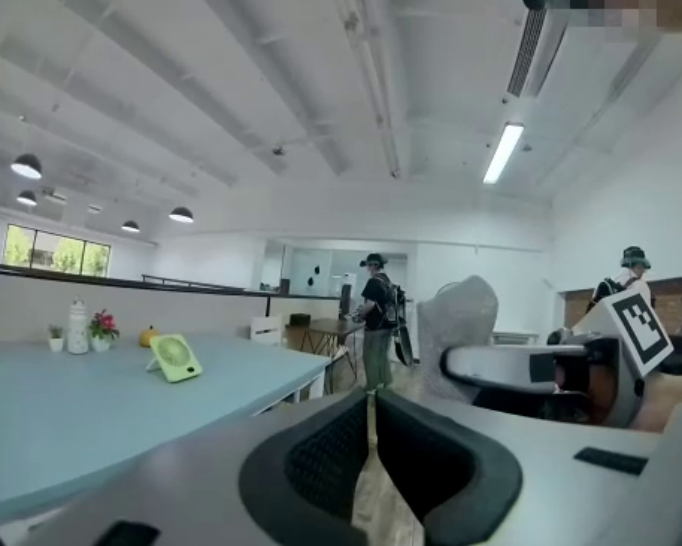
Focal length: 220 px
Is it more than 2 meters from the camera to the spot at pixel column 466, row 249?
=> Yes
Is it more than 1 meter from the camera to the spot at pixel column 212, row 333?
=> Yes
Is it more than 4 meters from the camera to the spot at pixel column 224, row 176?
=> Yes
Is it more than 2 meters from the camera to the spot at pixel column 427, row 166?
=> Yes
